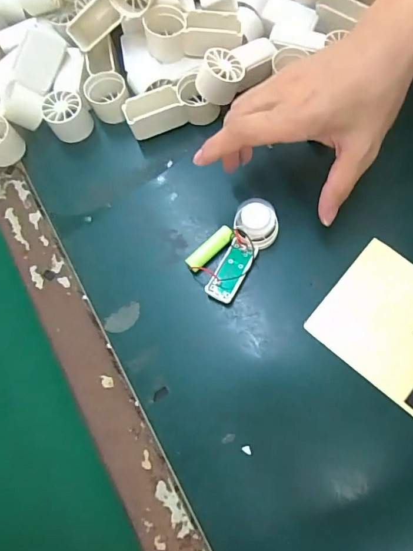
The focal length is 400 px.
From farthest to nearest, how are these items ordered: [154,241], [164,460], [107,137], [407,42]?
[107,137] → [154,241] → [164,460] → [407,42]

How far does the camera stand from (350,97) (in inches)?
10.40

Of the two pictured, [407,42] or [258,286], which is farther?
[258,286]

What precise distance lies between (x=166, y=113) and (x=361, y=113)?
0.190 metres

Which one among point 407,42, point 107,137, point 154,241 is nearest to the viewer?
point 407,42

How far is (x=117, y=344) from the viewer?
354mm

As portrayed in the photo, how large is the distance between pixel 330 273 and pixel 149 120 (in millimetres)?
222

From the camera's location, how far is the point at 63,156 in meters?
0.420

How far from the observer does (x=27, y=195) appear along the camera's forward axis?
1.332 ft

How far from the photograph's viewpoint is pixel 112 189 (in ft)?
1.325

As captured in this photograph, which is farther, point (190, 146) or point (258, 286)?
point (190, 146)

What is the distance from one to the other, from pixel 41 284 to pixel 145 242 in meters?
0.097

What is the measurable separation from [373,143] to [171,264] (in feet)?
0.649

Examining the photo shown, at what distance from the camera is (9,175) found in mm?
415

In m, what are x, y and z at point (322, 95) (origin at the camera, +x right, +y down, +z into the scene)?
(0.081, -0.126, 0.266)

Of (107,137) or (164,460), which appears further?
(107,137)

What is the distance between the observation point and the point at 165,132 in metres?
0.408

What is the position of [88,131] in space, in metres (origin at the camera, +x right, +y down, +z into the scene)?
(-0.117, -0.147, 0.419)

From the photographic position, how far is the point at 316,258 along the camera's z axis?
13.63 inches

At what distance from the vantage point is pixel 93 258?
38.2cm

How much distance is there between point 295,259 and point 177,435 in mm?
176

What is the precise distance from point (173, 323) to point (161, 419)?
78mm

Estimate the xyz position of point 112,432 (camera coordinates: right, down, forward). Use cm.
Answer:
(-7.2, 12.4, 33.1)
